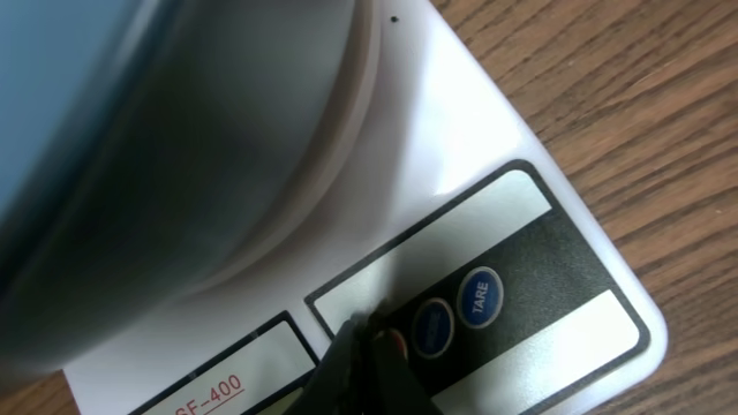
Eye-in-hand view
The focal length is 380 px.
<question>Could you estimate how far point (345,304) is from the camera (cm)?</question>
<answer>Approximately 10 cm.</answer>
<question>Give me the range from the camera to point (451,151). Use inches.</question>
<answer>Looks like 4 in.</answer>
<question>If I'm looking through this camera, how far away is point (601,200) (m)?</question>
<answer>Somewhere near 0.11 m.</answer>
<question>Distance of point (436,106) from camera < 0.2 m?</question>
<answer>Yes</answer>
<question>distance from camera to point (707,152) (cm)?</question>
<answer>Roughly 10 cm from the viewpoint.</answer>
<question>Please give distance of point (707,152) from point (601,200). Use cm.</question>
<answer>Roughly 3 cm.</answer>
